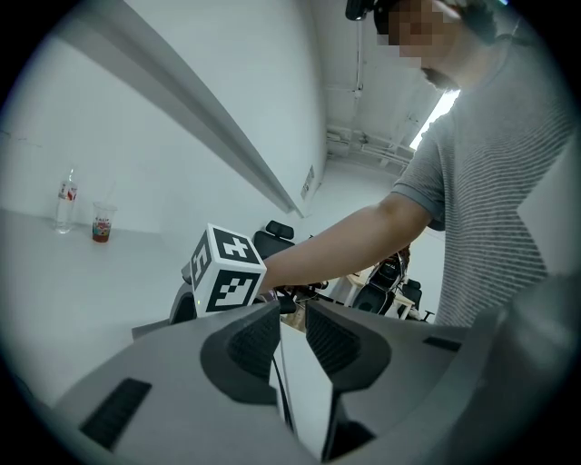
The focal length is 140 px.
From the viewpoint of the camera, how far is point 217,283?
113 millimetres

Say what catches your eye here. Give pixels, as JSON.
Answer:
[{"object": "case", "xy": [304, 390]}]

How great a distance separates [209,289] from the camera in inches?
4.27

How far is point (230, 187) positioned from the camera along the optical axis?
977 millimetres

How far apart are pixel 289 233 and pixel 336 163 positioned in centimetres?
214.6

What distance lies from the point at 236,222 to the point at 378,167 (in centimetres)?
295.9

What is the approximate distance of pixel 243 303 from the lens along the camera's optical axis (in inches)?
5.64

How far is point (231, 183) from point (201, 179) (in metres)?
0.256

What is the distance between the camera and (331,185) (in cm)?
271.2

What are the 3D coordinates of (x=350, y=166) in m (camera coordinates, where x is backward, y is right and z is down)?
(-2.642, 1.311, -1.425)

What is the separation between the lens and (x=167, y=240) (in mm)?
650

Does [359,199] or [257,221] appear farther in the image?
[359,199]

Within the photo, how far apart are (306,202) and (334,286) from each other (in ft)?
5.596

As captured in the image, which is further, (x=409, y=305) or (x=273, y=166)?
(x=409, y=305)

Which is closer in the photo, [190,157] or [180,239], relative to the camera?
[190,157]

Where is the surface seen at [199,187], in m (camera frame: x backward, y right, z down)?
(-0.740, -0.563, -0.282)

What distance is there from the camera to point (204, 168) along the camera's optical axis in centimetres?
72.0

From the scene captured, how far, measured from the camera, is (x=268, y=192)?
1.502 m
